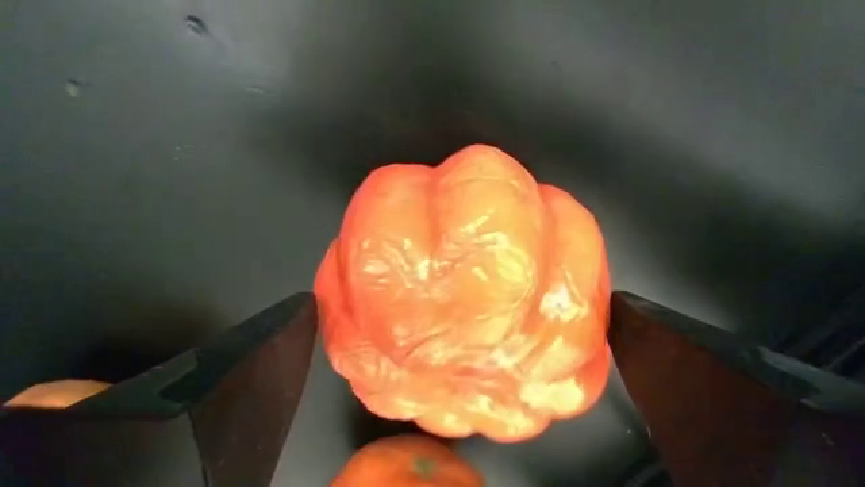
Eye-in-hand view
(1) In this image, is the ribbed red fruit narrower than 36 mm? Return a boolean.
Solution: False
(2) For this image, determine the depth of the ribbed red fruit.
Solution: Approximately 88 mm.
